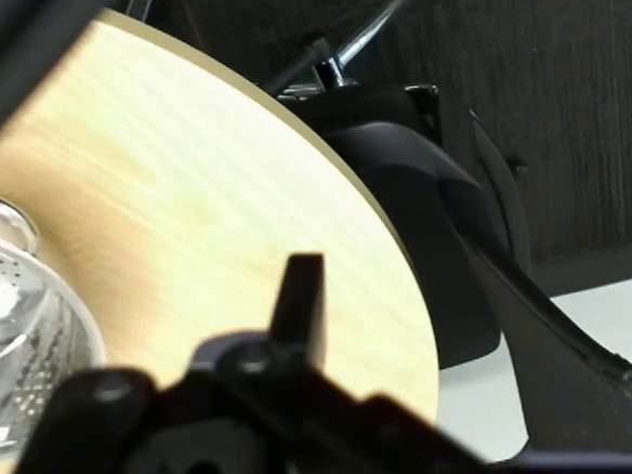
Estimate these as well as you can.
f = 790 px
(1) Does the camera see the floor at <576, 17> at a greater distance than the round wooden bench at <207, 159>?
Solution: Yes
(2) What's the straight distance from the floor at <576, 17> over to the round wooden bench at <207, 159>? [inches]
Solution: 36.5 in
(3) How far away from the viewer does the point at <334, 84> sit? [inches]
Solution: 37.4 in
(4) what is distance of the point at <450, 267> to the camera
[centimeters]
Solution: 89.8 cm
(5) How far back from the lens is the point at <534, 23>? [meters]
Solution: 1.322 m
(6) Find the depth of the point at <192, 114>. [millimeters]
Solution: 601 mm
